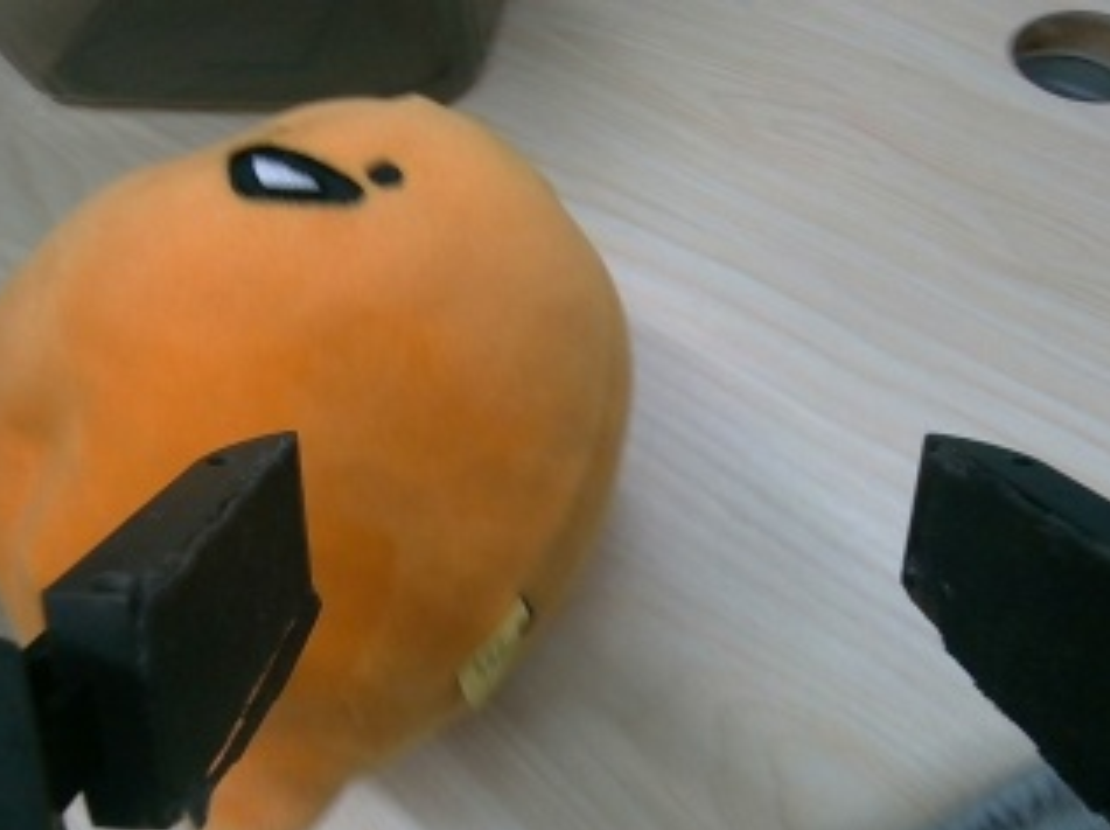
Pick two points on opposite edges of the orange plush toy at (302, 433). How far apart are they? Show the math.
True size ≈ 10.4 cm
Edge pixels: (84, 208), (513, 651)
Size in the image = √((513 − 84)² + (651 − 208)²) = 617 px
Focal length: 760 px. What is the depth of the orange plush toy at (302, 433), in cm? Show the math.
Distance = focal length × true size / size in the image = 760 × 10.4 / 617 = 12.8 cm
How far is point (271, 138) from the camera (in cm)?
12.5
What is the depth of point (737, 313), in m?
0.23
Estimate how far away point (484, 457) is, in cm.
13.3
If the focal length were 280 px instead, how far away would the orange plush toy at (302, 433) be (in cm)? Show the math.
Distance = focal length × true size / size in the image = 280 × 10.4 / 617 = 4.7 cm
